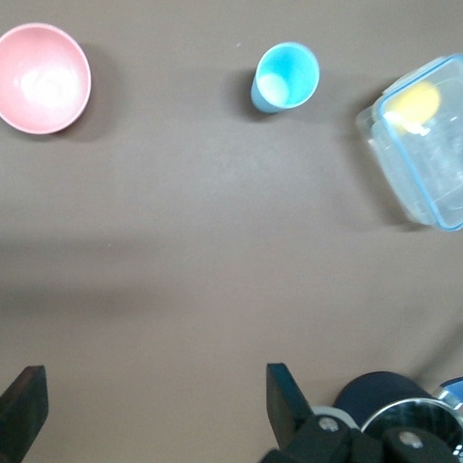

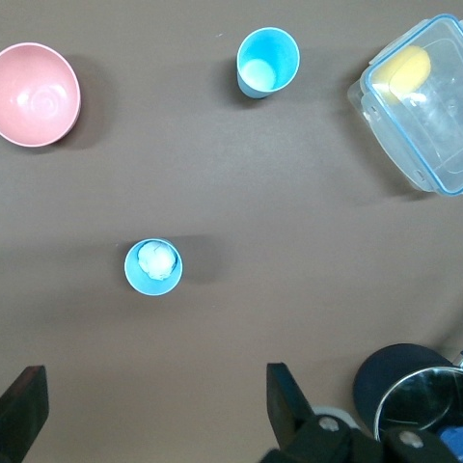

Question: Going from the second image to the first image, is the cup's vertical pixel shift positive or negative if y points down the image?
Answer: Negative.

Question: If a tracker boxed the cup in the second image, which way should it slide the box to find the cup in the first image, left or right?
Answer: Right.

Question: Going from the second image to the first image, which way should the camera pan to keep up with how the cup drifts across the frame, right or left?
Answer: Right.

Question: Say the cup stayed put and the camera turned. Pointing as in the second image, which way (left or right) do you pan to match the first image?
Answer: Left.

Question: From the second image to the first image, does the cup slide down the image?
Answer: No.

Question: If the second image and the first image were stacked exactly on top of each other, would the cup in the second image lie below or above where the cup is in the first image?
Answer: Below.

